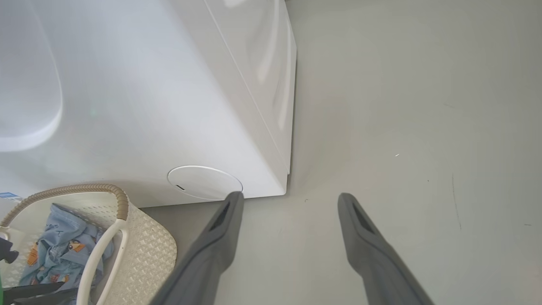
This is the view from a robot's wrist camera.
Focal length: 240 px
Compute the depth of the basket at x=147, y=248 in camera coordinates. Looks like 32.6 centimetres.
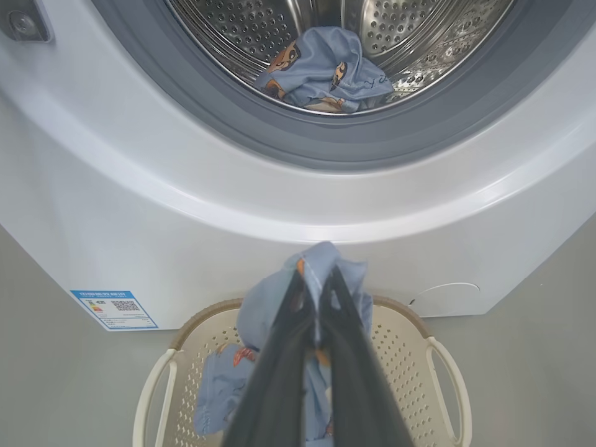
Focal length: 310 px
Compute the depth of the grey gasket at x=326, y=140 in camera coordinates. Looks like 24.6 centimetres.
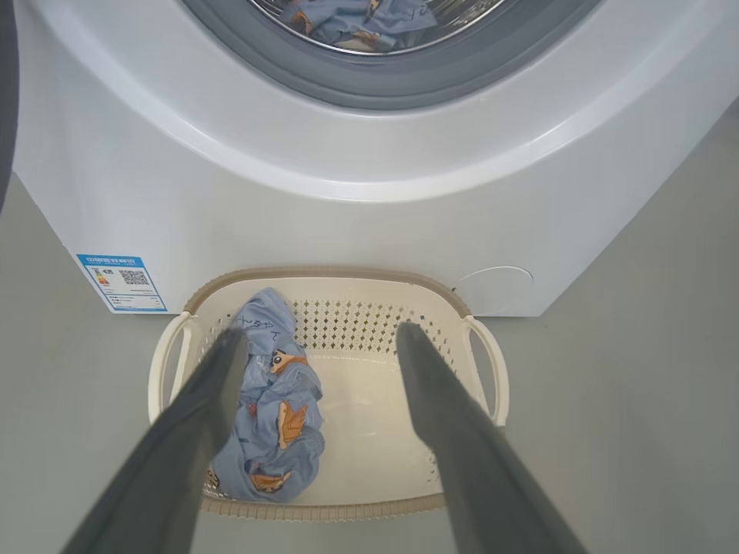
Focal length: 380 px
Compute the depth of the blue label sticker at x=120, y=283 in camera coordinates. Looks like 34.9 centimetres.
